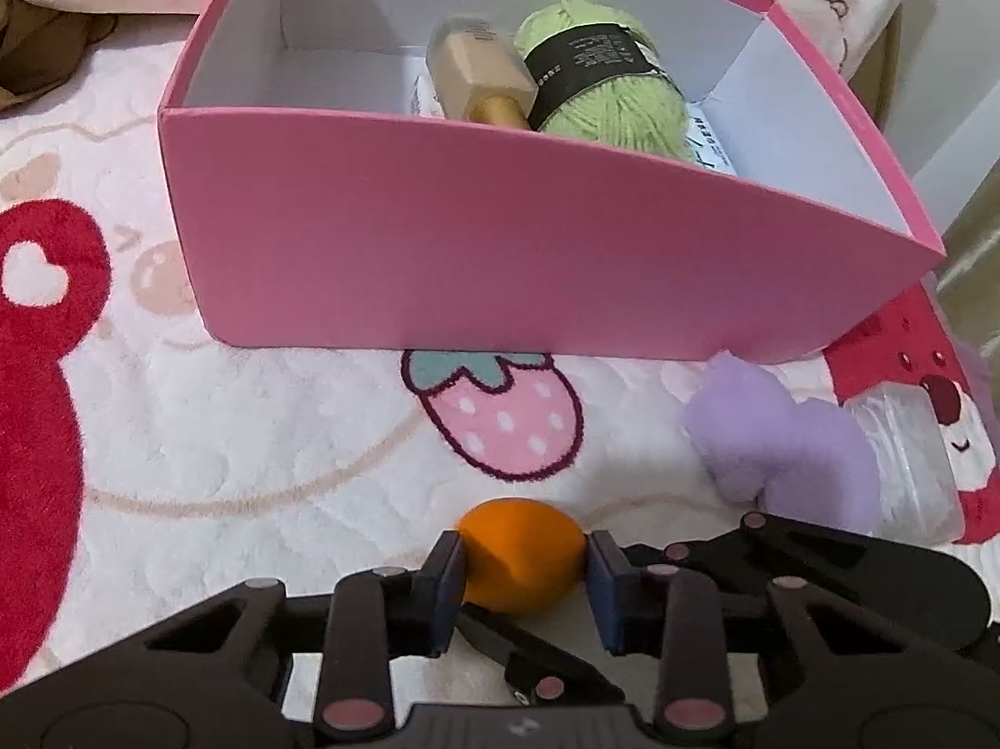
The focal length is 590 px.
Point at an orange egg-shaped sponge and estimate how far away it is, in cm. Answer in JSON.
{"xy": [521, 562], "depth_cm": 15.5}
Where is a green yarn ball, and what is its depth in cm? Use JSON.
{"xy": [605, 87], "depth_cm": 23.0}
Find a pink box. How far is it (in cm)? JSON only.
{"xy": [514, 271], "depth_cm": 18.4}
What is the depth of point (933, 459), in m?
0.261
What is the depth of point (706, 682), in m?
0.066
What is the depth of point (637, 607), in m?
0.107
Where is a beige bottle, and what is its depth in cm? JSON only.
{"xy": [480, 81], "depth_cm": 22.3}
